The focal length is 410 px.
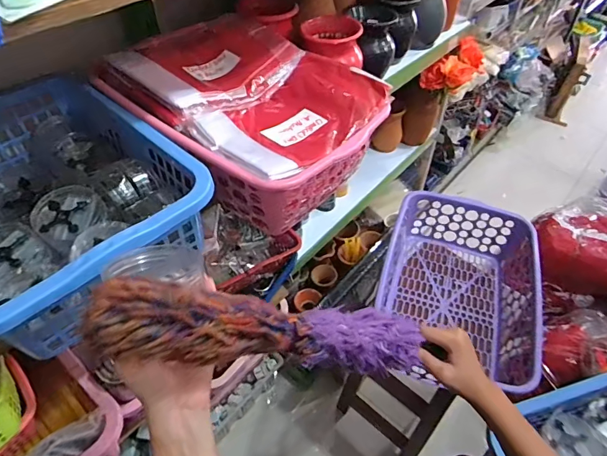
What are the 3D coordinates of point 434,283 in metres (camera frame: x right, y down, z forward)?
(0.325, 0.138, 1.005)

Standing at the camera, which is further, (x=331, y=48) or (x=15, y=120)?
(x=331, y=48)

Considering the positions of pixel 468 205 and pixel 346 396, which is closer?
pixel 468 205

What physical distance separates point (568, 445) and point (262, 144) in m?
0.715

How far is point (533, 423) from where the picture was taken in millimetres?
720

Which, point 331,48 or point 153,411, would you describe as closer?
point 153,411

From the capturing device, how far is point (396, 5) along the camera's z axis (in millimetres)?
925

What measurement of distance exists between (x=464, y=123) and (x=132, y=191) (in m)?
1.762

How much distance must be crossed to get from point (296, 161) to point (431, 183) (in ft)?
5.117

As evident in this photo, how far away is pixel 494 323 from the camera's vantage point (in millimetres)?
928

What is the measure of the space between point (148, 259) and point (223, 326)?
120mm

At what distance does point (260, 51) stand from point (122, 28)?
0.355 meters

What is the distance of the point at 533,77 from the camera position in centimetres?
236.7

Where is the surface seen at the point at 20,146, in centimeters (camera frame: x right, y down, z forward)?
(-47.0, -13.6, 71.5)

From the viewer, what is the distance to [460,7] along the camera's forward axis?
1.231 m

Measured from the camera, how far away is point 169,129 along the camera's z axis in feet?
1.987

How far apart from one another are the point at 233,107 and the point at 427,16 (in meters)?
0.694

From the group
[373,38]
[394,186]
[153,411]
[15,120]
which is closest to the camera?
[153,411]

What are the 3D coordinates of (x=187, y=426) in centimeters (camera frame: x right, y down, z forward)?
(-10.6, 18.3, 38.9)

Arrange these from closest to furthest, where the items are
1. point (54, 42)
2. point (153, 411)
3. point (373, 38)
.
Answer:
point (153, 411)
point (54, 42)
point (373, 38)

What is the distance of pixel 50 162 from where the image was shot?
2.446ft

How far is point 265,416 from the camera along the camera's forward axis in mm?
1459

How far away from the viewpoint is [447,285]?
1.004m
